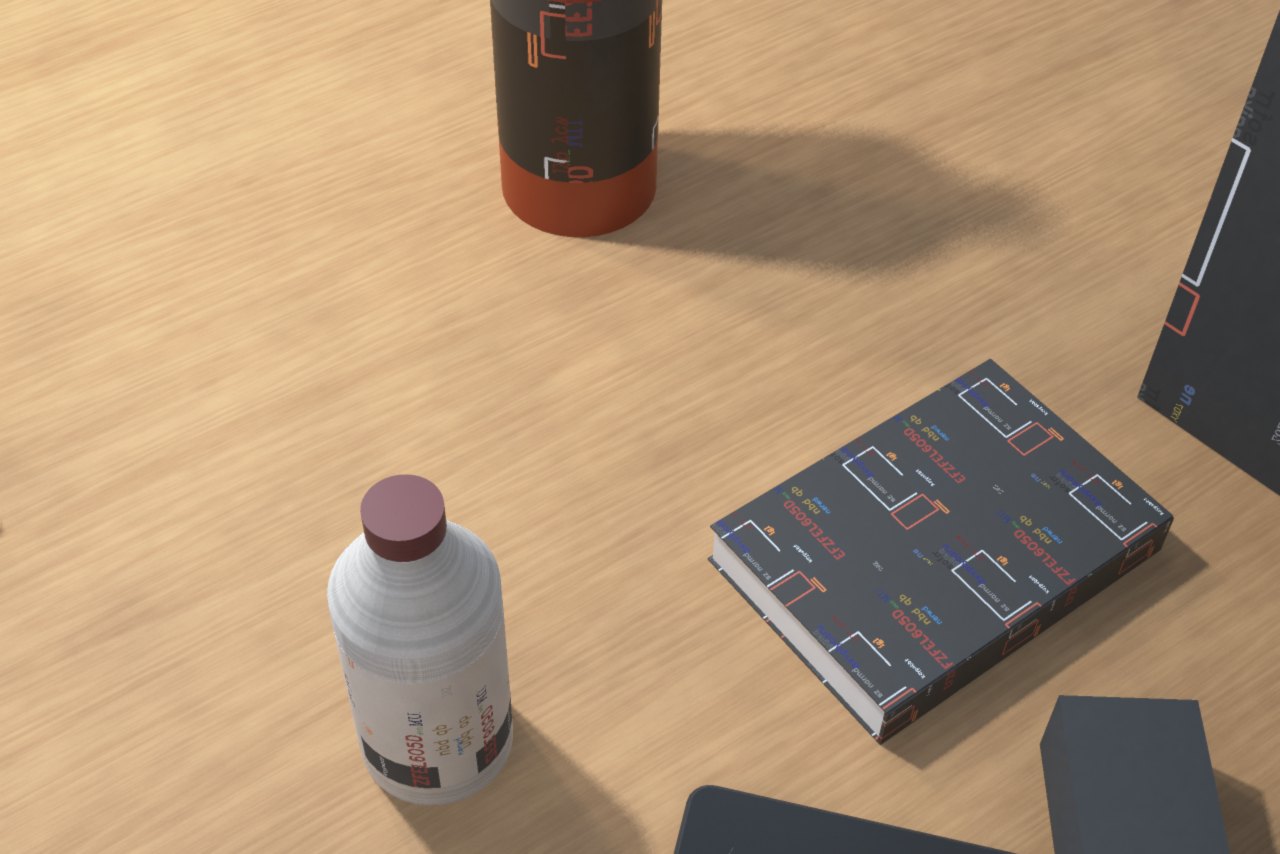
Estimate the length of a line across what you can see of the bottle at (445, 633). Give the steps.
Real size ≈ 6.3 cm
Endpoints: (340, 656), (503, 621)
Apparent size = √((503 - 340)² + (656 - 621)²) = 167 px
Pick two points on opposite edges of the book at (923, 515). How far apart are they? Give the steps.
Real size ≈ 12.6 cm
Endpoints: (866, 432), (1017, 649)
Apparent size = √((1017 - 866)² + (649 - 432)²) = 264 px
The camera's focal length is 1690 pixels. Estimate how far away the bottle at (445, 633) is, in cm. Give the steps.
Distance = focal length × real size / apparent size = 1690 × 6.3 / 167 = 63.8 cm
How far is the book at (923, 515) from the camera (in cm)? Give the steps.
Distance = focal length × real size / apparent size = 1690 × 12.6 / 264 = 80.7 cm
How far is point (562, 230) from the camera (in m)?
0.929
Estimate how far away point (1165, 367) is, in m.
0.835
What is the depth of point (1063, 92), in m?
1.019
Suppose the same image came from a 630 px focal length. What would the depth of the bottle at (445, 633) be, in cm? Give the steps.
Distance = focal length × real size / apparent size = 630 × 6.3 / 167 = 23.8 cm
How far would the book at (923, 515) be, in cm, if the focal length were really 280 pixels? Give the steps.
Distance = focal length × real size / apparent size = 280 × 12.6 / 264 = 13.4 cm
